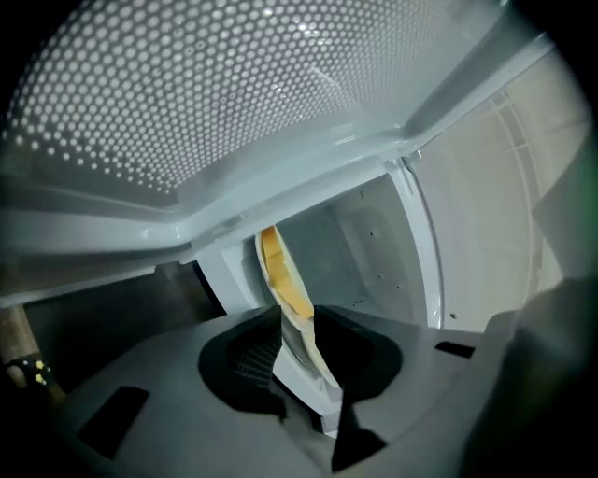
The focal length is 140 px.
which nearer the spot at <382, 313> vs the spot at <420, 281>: the spot at <420, 281>
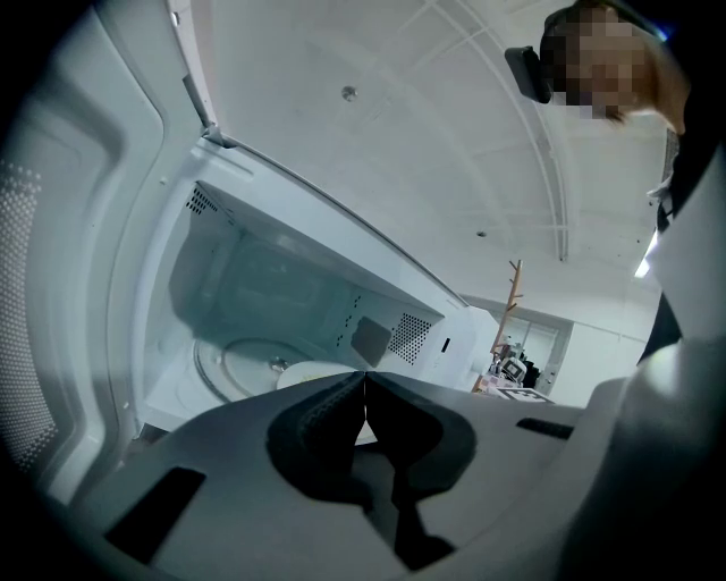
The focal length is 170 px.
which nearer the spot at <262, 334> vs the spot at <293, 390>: the spot at <293, 390>
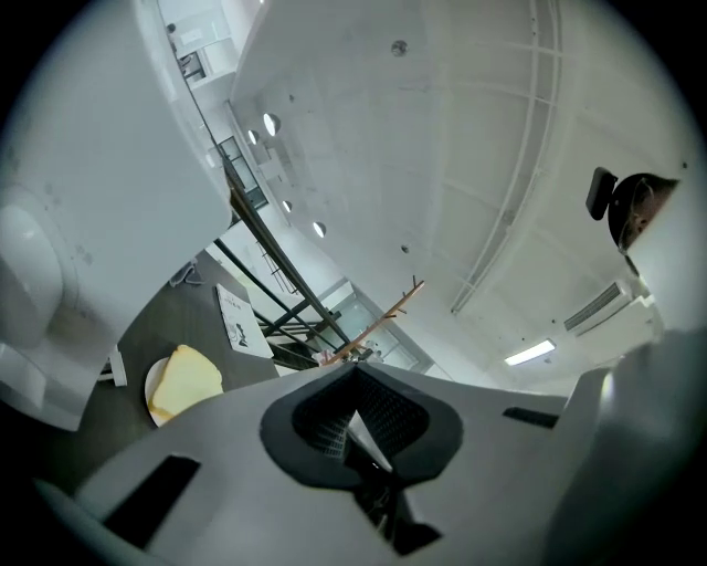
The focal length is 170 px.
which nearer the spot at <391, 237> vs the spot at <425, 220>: the spot at <425, 220>
